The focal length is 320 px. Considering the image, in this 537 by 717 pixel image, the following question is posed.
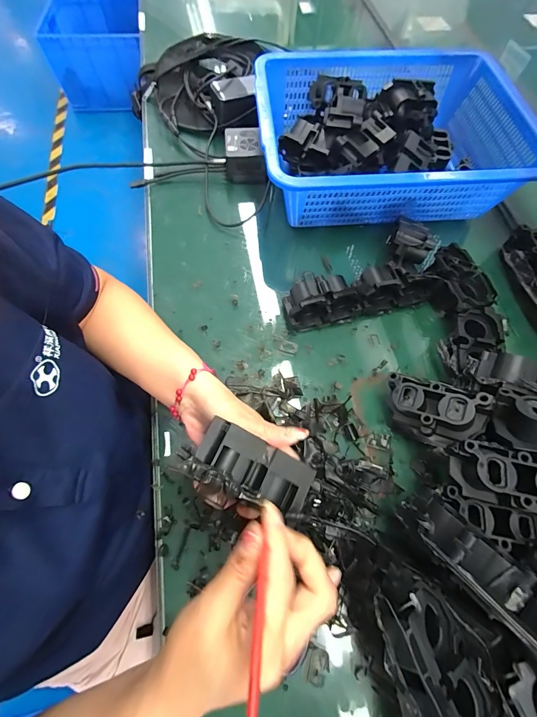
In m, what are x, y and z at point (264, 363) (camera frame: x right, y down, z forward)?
(-0.006, 0.005, 0.427)

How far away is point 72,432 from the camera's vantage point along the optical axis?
26.4 centimetres

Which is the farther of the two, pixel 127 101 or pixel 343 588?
pixel 127 101

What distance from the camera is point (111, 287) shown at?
374 mm

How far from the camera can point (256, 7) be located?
1061 millimetres

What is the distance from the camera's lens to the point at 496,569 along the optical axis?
0.272 metres

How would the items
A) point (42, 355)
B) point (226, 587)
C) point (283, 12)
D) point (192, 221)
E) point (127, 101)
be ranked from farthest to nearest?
1. point (127, 101)
2. point (283, 12)
3. point (192, 221)
4. point (42, 355)
5. point (226, 587)

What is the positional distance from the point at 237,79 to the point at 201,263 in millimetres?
386

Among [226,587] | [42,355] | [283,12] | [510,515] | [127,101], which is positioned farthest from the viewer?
[127,101]

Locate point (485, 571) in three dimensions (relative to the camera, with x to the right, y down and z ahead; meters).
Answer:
(0.172, 0.168, 0.274)

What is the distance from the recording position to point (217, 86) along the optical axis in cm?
56.7

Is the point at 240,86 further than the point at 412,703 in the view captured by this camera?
Yes

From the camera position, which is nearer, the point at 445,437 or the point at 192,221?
the point at 445,437

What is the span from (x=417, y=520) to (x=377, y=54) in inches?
26.94

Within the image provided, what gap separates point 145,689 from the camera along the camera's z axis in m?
0.202

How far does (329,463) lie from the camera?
365 mm

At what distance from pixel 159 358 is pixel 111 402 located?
6.0 cm

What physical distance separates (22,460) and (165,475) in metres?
0.164

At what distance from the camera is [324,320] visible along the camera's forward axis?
44.7 cm

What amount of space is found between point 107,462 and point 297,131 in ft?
1.701

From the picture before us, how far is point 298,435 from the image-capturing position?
0.261 m

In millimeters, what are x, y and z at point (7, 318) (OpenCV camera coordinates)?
(-185, -29, 222)

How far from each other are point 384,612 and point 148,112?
868mm
